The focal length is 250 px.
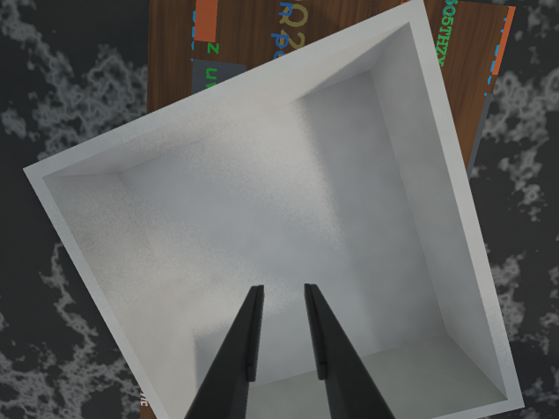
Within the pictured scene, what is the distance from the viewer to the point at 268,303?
0.18 meters

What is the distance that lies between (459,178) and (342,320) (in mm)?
120

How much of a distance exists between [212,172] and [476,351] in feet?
0.61

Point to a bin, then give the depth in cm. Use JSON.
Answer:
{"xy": [289, 212], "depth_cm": 16.5}

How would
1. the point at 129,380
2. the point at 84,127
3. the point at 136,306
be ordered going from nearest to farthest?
1. the point at 136,306
2. the point at 84,127
3. the point at 129,380

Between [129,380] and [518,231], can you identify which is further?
[129,380]

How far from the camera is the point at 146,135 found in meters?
0.11

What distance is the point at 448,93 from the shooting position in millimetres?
150

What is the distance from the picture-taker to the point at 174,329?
6.56 inches

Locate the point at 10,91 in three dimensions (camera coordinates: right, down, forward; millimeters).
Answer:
(-175, -77, 163)

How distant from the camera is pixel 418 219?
15.4 cm

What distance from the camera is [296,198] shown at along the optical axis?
0.534 ft

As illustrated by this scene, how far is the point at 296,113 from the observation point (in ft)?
0.50

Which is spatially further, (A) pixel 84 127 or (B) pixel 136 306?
(A) pixel 84 127

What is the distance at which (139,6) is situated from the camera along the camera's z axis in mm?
150

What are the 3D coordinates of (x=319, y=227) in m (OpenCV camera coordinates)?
(0.026, 0.012, 0.166)

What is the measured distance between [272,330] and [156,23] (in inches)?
8.41

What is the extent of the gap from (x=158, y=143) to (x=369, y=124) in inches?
4.81
